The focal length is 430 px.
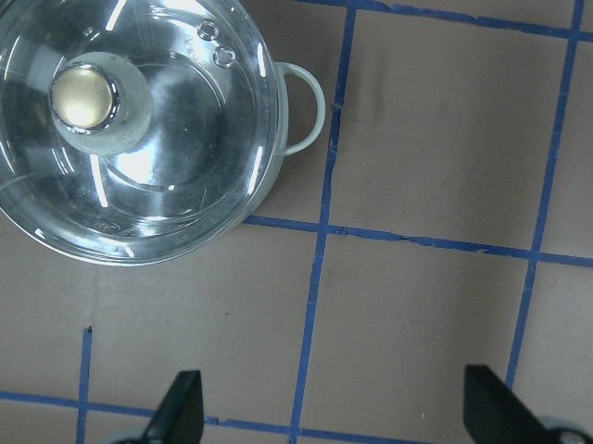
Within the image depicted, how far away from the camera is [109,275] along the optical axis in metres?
0.48

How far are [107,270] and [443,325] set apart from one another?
38.2 centimetres

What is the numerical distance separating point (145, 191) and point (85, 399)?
27.3 centimetres

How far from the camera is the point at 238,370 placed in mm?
493

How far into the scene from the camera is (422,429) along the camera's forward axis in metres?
0.50

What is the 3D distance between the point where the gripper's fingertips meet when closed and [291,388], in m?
0.36

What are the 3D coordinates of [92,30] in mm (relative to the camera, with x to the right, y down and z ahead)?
(-182, -170, 380)

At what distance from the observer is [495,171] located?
0.47 metres

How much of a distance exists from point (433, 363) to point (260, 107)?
34.8 centimetres

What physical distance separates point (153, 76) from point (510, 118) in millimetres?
367

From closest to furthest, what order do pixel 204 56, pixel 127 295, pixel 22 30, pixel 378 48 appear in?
pixel 22 30, pixel 204 56, pixel 378 48, pixel 127 295

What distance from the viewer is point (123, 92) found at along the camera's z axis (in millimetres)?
275

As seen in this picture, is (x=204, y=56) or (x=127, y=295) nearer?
(x=204, y=56)

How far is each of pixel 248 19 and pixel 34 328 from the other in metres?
0.41

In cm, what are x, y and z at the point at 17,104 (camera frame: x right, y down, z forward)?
(-22.9, -9.6, 34.9)

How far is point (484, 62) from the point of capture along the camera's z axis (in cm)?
45.3

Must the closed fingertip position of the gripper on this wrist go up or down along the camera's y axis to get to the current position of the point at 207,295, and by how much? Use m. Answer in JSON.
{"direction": "down", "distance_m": 0.025}

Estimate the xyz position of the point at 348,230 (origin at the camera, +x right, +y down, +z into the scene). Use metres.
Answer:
(0.055, 0.010, 0.474)

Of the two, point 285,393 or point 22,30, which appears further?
point 285,393

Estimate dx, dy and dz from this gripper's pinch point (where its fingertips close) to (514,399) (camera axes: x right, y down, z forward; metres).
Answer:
(0.049, -0.008, -0.039)

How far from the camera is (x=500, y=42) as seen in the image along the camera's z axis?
0.45m

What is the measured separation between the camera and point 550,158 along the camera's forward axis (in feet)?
1.53

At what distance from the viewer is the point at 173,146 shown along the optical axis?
1.338 ft

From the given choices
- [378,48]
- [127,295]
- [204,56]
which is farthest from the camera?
[127,295]

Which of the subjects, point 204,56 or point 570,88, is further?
point 570,88

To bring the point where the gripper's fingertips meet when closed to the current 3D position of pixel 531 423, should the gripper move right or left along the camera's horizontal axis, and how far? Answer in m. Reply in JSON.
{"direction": "right", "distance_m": 0.048}

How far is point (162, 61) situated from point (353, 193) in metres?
0.23
